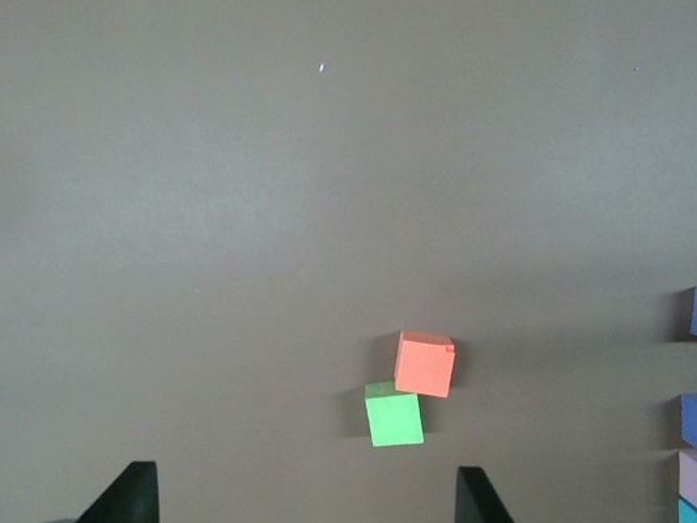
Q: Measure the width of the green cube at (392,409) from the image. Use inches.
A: About 2.3 in
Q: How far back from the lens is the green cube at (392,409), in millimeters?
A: About 588 mm
